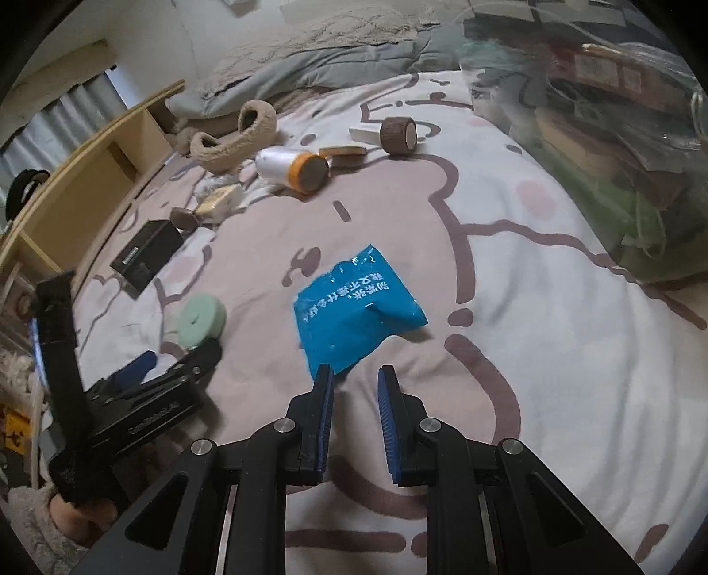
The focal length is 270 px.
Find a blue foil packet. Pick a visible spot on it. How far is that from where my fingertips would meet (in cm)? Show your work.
Where the fingertips would meet: at (359, 380), depth ≈ 12.9 cm
Blue foil packet: at (357, 304), depth ≈ 13.8 cm
Ahead = object depth - fingertip depth = 13.8 - 12.9 = 0.9 cm
Right of the fingertips ≈ -0.1 cm
Down from the fingertips ≈ -3.7 cm
Straight-line distance = sqrt(ahead^2 + right^2 + down^2) = sqrt(0.9^2 + (-0.1)^2 + (-3.7)^2) = 3.8 cm
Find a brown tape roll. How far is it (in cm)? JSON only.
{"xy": [399, 136], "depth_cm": 22.6}
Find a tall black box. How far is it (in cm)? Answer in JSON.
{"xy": [151, 248], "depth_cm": 27.5}
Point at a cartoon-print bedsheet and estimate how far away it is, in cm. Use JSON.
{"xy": [544, 346], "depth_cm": 11.0}
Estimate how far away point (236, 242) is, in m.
0.25
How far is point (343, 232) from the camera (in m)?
0.20
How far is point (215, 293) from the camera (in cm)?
21.2
